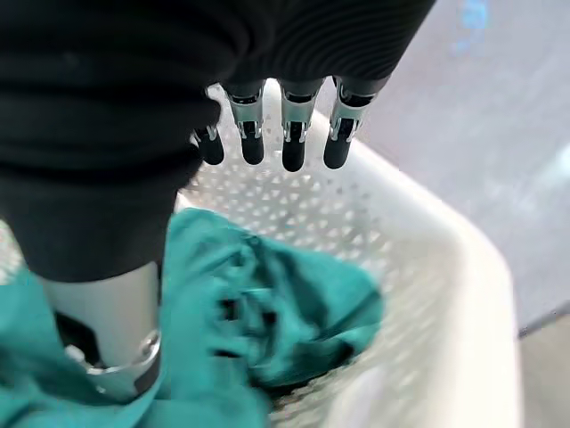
Judging from the image, how far is the spot at (553, 86) from the spot at (299, 411)? Give it in inches. Round it. Return JSON. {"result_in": 20}
How do the spot at (553, 86) and the spot at (156, 339) compare, which is closer to the camera? Return JSON. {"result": "spot at (156, 339)"}
Say which is nearer to the lens: the spot at (41, 226) or the spot at (227, 84). Return JSON. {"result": "spot at (41, 226)"}
